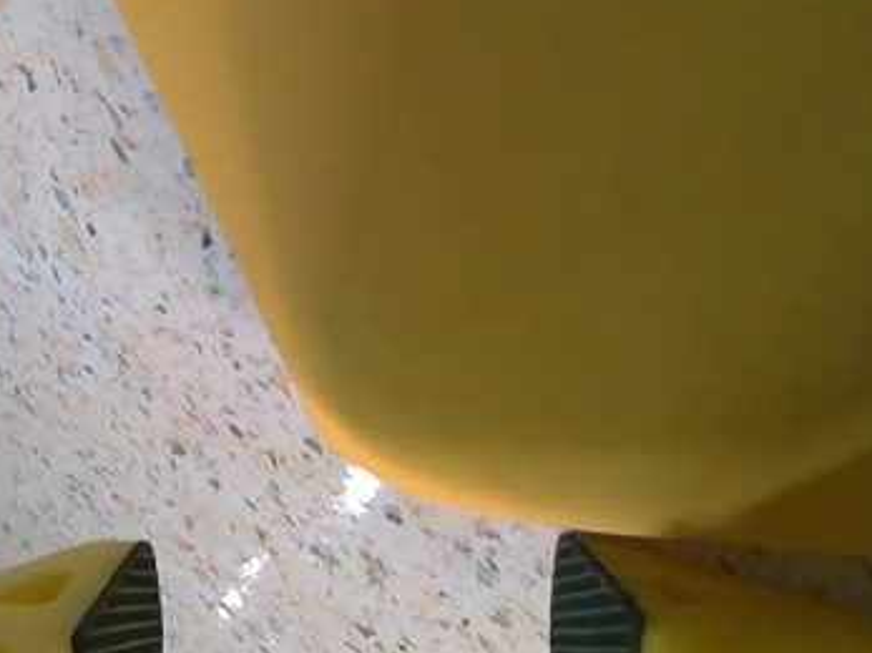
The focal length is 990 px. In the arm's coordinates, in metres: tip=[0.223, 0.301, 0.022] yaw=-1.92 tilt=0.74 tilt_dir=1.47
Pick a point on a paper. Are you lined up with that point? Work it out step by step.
Paper: pixel (616, 38)
Going straight down, the gripper lands at: (444, 500)
Gap right in the picture ≈ 0.011 m
Gap up in the picture ≈ 0.056 m
Picture right, in the arm's axes = (cos(yaw), sin(yaw)) = (cos(-1.92), sin(-1.92)) = (-0.342, -0.940)
Picture up, in the arm's axes = (-sin(yaw), cos(yaw)) = (0.940, -0.342)
Move = gap right · picture right + gap up · picture up = 0.011 · (-0.342, -0.940) + 0.056 · (0.940, -0.342) = (0.049, -0.029) m
New position = tip + move = (0.223, 0.301) + (0.049, -0.029) = (0.272, 0.272) m
Length of the move = √(0.049² + (-0.029)²) = 0.057 m
Lined up (within 0.02 m)? 0.057 ≥ 0.02, so no
